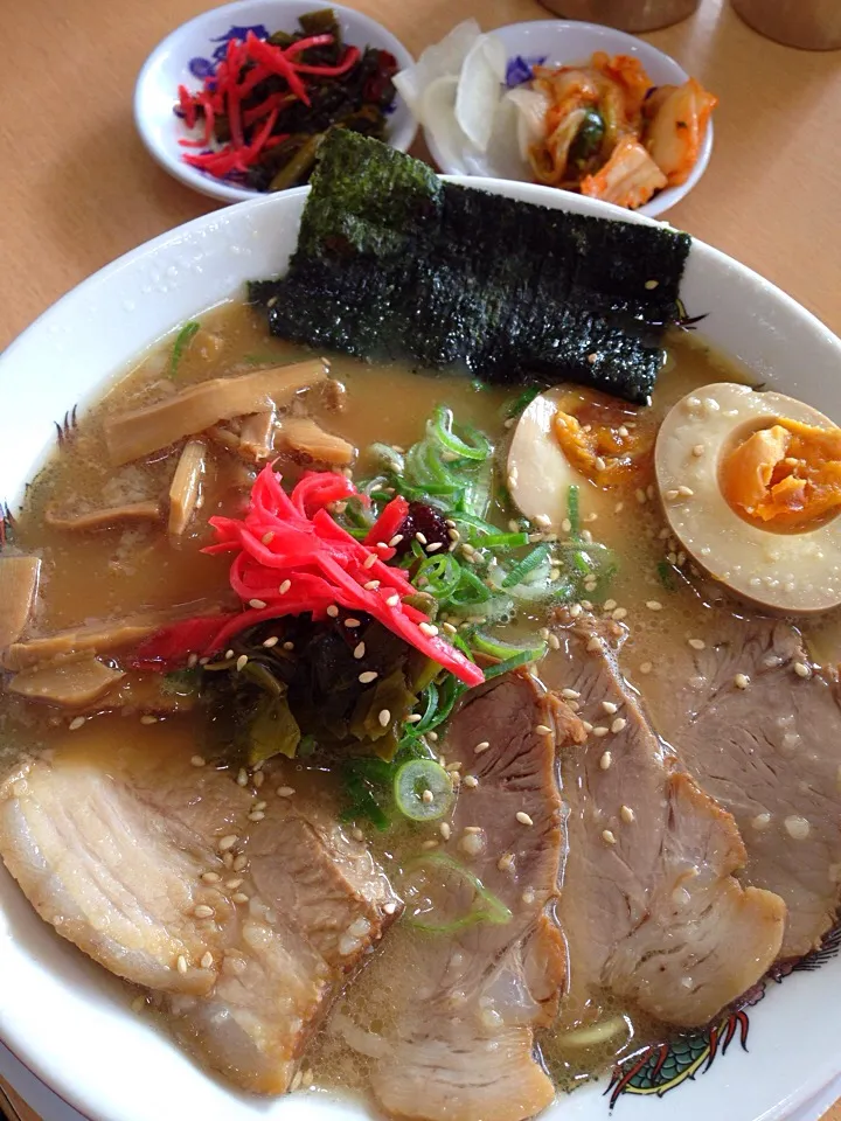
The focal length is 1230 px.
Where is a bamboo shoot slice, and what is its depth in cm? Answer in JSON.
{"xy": [206, 408], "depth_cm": 29.6}
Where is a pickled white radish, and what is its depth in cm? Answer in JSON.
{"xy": [480, 90], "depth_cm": 36.9}
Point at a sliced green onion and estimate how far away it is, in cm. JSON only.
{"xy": [477, 909], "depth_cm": 25.1}
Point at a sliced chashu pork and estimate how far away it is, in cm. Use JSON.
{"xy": [646, 858], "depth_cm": 25.3}
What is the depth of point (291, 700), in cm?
26.1
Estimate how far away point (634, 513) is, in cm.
29.7
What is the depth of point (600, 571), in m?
0.290
